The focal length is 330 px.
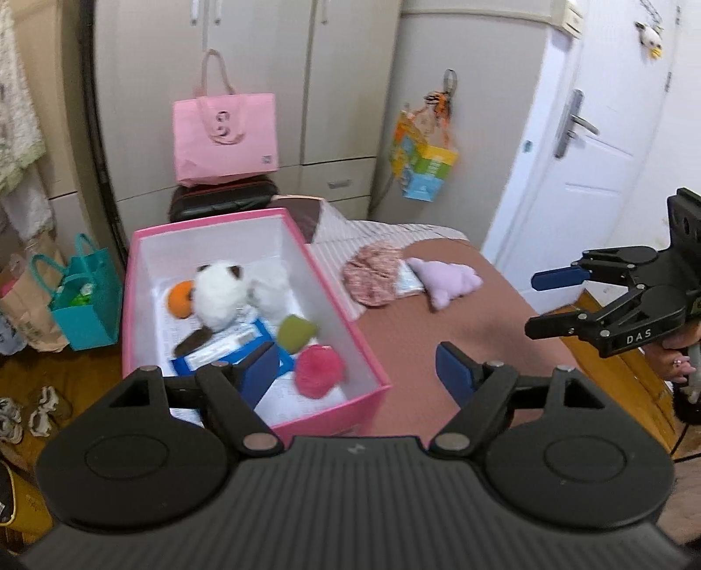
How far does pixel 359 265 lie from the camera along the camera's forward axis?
480 millimetres

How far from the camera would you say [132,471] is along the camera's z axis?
0.144 feet

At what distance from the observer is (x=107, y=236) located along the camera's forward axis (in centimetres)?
107.8

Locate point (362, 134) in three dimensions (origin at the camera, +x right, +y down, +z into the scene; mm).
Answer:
(32, -546, 1231)

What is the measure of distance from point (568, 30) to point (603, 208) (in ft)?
2.799

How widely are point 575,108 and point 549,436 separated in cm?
98.0

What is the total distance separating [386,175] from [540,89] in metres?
0.799

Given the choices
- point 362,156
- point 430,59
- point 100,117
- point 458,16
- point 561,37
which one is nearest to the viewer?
point 561,37

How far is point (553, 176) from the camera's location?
2.729 ft

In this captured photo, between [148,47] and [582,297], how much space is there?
2188 millimetres

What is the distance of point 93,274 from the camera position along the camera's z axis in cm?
76.9

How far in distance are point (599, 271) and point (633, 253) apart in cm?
4.6

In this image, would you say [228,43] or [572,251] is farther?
[572,251]

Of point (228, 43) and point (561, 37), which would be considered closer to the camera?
point (561, 37)

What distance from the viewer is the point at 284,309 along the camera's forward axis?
0.401m

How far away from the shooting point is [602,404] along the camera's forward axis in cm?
6.3

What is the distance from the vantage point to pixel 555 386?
76 mm

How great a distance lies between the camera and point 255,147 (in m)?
0.901

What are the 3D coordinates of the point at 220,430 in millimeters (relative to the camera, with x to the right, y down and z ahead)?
(-32, 38, 68)

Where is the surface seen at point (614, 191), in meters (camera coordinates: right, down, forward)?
(1.092, -0.334, 1.020)

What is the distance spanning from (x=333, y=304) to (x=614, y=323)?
24.9 cm

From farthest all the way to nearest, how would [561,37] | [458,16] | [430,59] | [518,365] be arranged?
[430,59]
[458,16]
[561,37]
[518,365]

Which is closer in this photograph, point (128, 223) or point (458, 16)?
point (458, 16)
